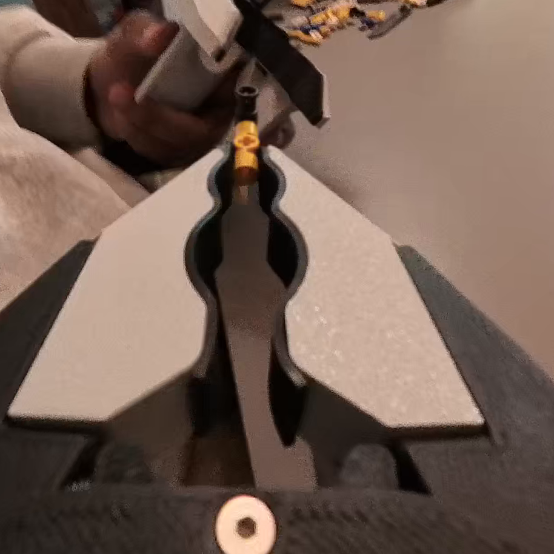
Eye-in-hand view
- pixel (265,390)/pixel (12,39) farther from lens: Pixel (12,39)
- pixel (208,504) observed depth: 2.2in
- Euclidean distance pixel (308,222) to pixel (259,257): 6.1in
